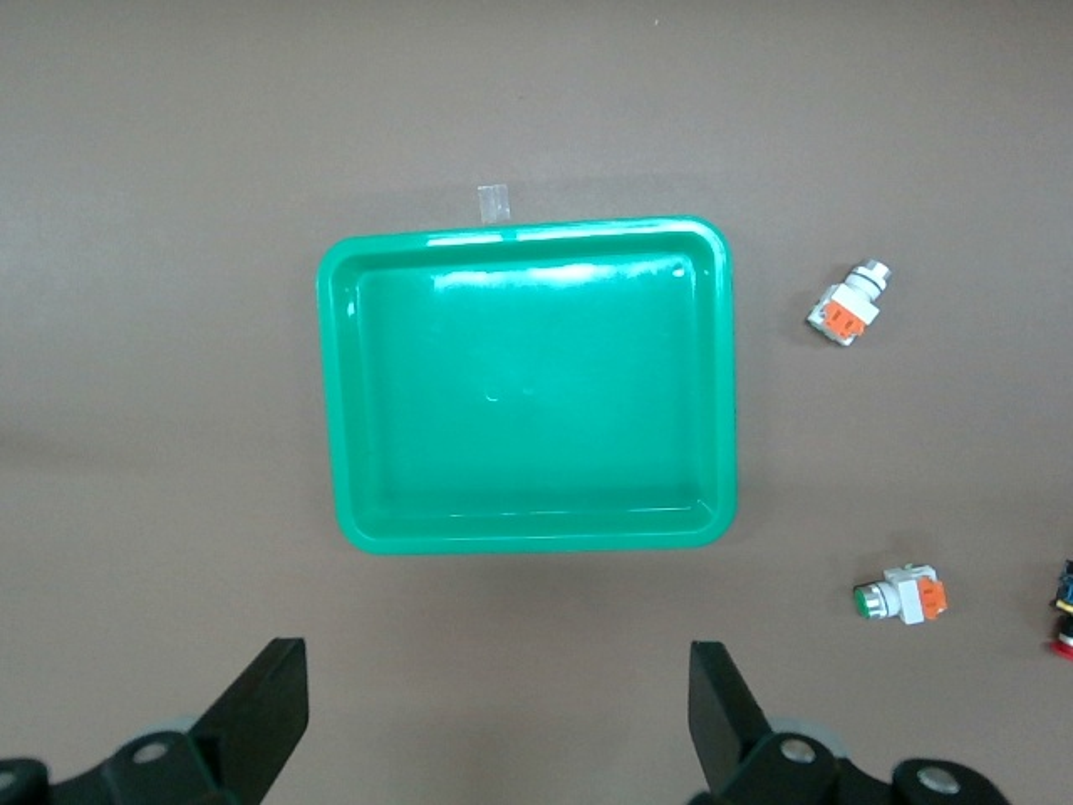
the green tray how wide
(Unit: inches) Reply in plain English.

The physical width of the green tray comes out to 13 inches.

